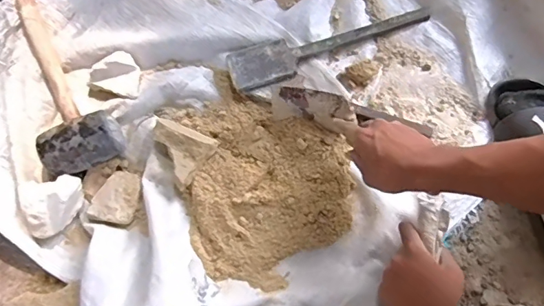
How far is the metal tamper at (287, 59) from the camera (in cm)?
68.5
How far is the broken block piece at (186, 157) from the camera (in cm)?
63.2
